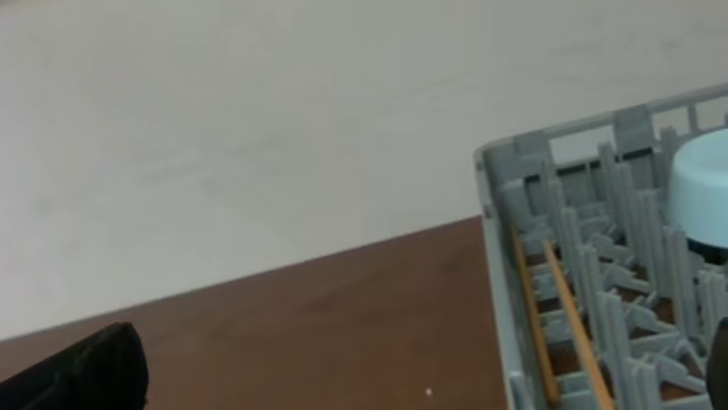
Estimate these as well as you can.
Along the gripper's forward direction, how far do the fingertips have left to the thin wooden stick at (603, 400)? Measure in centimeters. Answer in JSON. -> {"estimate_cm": 17.0}
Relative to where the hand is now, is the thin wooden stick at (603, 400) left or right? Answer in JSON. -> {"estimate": "right"}
